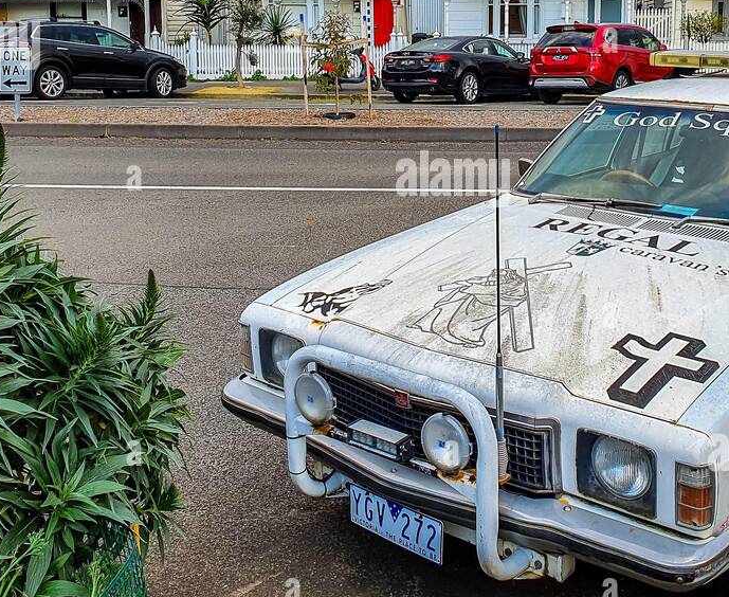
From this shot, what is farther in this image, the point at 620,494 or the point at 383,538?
the point at 383,538

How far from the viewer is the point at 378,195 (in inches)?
453

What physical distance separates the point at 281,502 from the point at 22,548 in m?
2.25

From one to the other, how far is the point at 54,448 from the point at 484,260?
204 centimetres

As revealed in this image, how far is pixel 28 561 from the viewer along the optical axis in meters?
2.28

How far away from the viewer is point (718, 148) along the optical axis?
14.9 ft

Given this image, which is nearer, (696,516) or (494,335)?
(696,516)

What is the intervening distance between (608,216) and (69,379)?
2.68m

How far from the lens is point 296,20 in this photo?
3459cm

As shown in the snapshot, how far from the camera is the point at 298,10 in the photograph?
117 feet

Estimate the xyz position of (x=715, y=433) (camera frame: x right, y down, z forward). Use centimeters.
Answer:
(96, 37, 282)

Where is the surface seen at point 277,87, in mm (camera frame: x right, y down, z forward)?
(-2319, -5678, 28186)

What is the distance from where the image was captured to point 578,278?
3756mm

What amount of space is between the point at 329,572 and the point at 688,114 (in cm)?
260

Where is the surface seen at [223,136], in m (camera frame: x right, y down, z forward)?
(-2.34, -2.72, 17.65)

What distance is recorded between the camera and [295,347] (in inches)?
152

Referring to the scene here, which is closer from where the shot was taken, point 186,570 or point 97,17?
point 186,570

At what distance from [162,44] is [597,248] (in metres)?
30.3

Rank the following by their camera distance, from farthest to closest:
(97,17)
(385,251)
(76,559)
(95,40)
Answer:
(97,17) → (95,40) → (385,251) → (76,559)

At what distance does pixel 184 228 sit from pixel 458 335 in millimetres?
6651

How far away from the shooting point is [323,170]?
13474 mm

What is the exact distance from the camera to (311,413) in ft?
11.8

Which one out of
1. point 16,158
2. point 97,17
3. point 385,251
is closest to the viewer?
point 385,251
